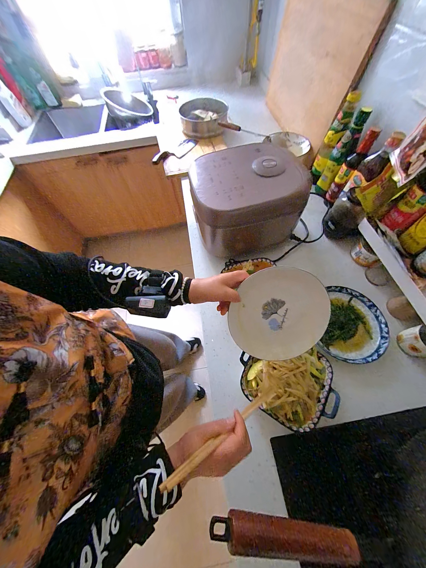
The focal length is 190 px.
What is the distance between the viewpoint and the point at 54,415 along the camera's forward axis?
0.666 ft

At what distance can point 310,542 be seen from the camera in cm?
21.9

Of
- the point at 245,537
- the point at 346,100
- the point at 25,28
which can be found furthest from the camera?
the point at 25,28

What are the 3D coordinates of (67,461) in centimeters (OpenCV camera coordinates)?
(-16.0, 19.4, 20.6)

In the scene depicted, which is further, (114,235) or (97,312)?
(114,235)

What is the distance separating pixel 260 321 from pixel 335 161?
24.44 inches

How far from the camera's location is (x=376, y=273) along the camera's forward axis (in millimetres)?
567

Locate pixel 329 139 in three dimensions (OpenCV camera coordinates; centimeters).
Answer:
(40.5, -50.1, 65.2)

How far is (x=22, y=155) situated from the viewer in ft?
3.405

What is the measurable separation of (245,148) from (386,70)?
0.403 meters

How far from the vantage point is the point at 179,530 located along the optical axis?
4.010 feet

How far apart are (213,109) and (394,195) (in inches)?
39.90

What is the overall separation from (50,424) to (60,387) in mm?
36

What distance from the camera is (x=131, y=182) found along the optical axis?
3.675ft

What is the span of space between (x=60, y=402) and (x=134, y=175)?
1.180m

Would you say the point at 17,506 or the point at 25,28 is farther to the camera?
the point at 25,28

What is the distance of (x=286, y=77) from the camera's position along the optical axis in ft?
3.313

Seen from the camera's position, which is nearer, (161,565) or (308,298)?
(308,298)

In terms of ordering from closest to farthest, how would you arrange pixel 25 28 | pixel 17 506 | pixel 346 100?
1. pixel 17 506
2. pixel 346 100
3. pixel 25 28

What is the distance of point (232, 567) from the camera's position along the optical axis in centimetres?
102.6

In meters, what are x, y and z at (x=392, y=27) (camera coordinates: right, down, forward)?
(0.461, -0.659, 0.483)

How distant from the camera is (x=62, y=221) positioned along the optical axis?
1218mm

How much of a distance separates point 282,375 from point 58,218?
1530 mm
